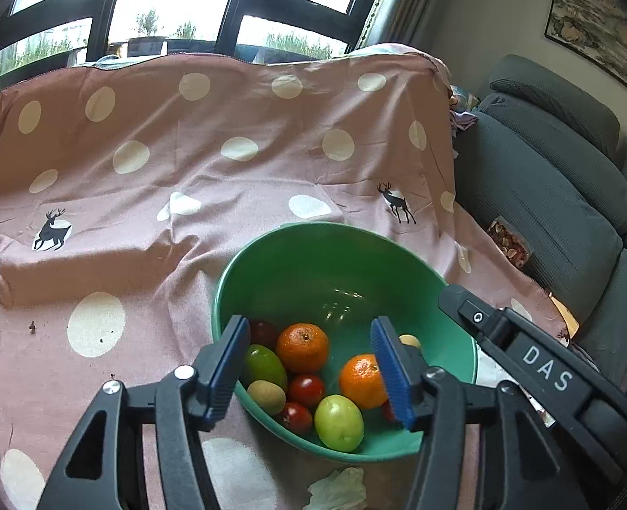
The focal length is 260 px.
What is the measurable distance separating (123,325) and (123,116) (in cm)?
39.8

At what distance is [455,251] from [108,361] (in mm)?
514

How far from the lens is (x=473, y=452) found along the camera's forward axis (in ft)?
0.555

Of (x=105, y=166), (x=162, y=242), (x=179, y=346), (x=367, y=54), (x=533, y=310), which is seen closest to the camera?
(x=179, y=346)

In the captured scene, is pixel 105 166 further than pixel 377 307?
Yes

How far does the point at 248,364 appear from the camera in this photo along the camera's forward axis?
175 mm

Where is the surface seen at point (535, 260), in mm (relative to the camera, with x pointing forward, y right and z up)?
(453, 518, -13)

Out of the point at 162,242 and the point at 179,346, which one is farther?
the point at 162,242

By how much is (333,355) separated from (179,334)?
5.32 inches

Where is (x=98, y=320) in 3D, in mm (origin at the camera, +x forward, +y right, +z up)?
(179, -200, -61)

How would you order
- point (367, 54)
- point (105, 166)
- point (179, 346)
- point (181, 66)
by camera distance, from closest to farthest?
point (179, 346)
point (105, 166)
point (181, 66)
point (367, 54)

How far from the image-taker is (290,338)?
0.195 metres

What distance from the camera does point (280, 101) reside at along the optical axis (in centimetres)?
47.5

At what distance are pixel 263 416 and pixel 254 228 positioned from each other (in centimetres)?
25.1

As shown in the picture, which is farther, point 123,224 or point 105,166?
point 105,166

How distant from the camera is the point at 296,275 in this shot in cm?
24.7

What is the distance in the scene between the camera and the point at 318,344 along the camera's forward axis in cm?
19.6

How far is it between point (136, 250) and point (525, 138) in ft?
3.186

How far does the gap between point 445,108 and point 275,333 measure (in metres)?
0.632

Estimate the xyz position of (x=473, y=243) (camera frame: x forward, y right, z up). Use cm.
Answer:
(52.5, 36.5, 2.6)

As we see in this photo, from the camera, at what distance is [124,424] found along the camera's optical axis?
4.9 centimetres

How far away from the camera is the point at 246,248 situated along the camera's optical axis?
0.192 metres

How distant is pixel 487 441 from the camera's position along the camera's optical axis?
0.053 m
